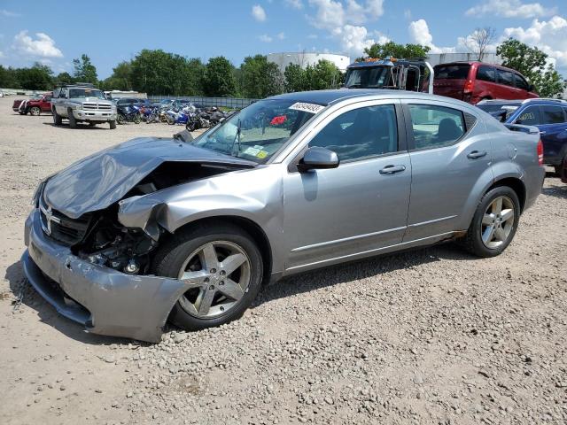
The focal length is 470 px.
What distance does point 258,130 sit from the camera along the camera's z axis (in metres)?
4.10

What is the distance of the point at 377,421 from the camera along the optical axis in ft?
8.20

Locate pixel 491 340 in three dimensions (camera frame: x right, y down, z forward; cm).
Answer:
(150, 92, 338)

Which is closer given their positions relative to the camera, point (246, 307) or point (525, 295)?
point (246, 307)

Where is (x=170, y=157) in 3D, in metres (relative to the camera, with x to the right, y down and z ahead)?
(-0.80, -0.39, 3.32)

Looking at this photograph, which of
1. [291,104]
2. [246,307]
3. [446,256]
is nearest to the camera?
[246,307]

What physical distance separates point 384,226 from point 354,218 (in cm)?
36

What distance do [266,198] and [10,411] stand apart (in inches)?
76.9

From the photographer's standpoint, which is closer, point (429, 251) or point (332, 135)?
point (332, 135)

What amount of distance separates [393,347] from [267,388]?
3.26 ft

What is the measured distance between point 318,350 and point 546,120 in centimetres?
986

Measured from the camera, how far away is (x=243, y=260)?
131 inches

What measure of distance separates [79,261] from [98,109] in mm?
20051

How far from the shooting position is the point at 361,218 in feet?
12.6

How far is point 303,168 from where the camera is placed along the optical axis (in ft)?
11.6

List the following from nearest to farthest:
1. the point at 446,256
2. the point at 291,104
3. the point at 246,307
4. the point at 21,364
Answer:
1. the point at 21,364
2. the point at 246,307
3. the point at 291,104
4. the point at 446,256

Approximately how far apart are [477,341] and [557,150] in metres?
8.48

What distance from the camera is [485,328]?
11.6 ft

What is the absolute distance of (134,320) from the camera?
2.97 metres

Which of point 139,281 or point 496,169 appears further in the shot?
point 496,169

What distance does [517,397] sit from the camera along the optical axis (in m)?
2.74

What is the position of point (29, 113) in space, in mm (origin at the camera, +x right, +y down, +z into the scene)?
(-17713, -6893, 32625)

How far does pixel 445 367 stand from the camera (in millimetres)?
3027
